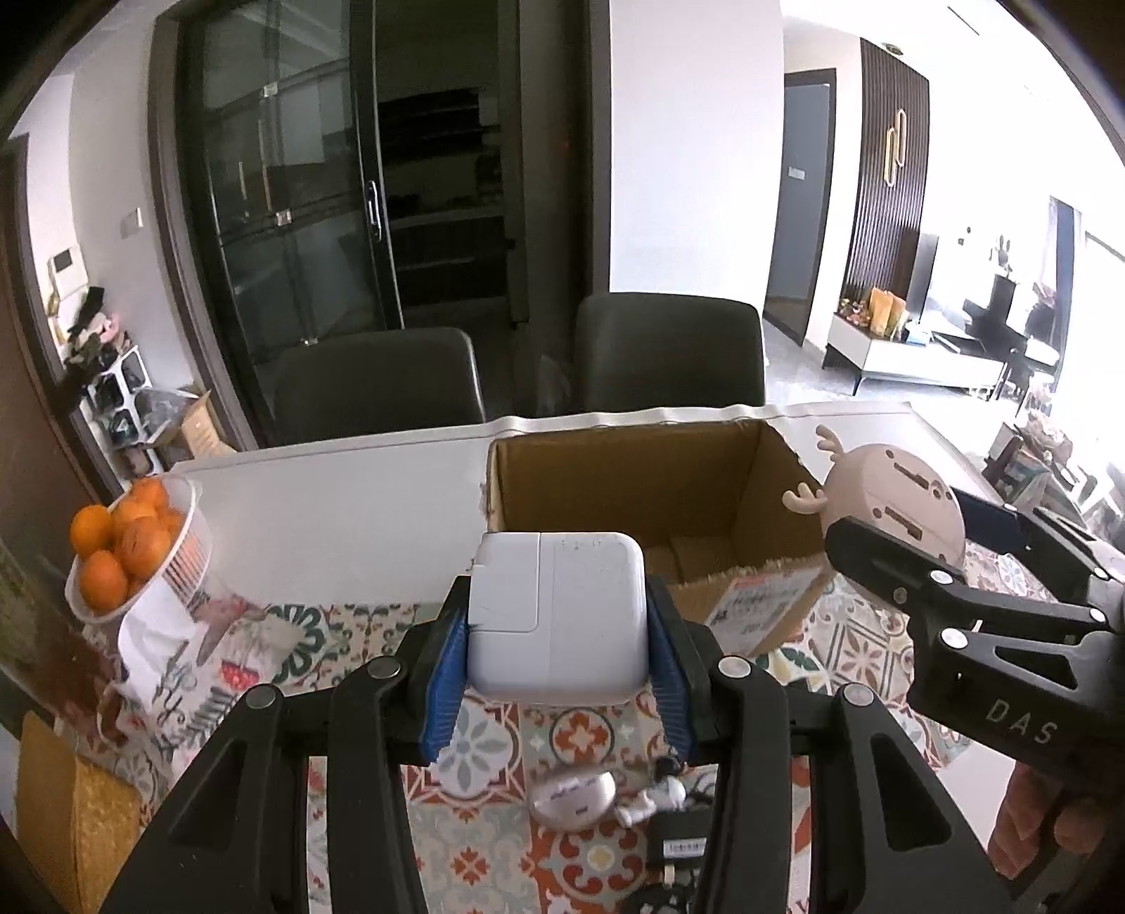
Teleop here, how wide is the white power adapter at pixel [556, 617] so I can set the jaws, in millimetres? approximately 42 millimetres
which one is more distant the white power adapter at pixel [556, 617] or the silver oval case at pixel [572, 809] the silver oval case
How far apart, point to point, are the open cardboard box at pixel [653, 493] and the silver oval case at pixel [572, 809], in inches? approximately 10.3 inches
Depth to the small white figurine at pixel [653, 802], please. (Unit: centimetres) approximately 22.7 centimetres
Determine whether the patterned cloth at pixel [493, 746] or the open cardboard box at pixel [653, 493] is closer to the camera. the patterned cloth
